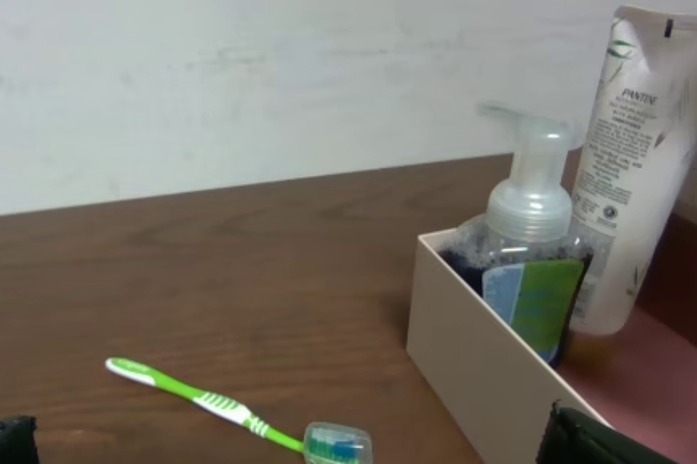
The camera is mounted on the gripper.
The toothbrush @ (333, 447) is located 19.6 cm from the end effector's fingertips.
To aim the arm at the white tube @ (671, 52), jog it 19.2 cm to the right and 4.9 cm up.
